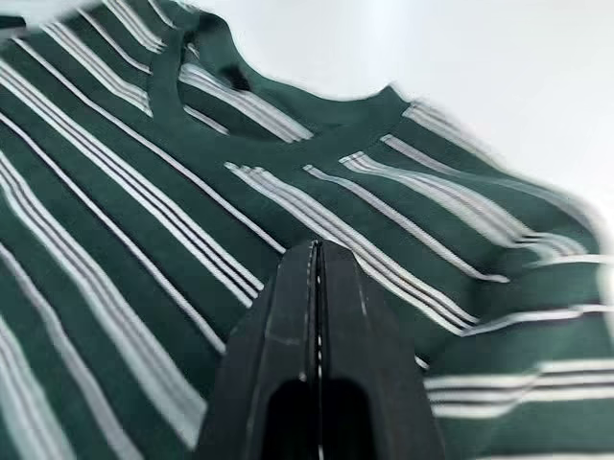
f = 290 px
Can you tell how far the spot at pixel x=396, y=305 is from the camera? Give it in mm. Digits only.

106

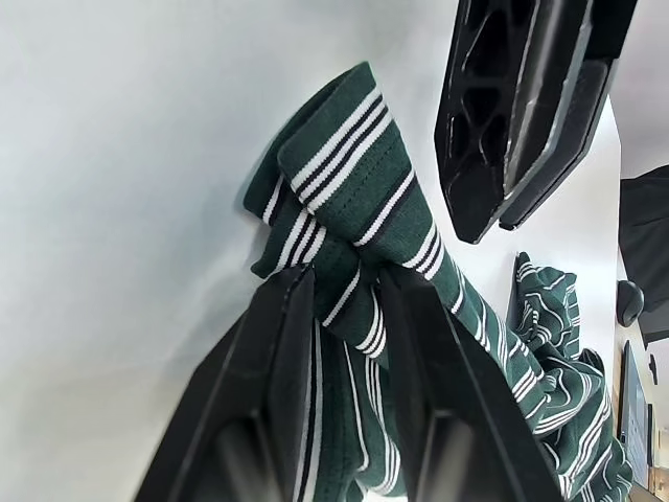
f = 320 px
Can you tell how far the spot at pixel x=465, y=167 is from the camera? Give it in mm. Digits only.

89

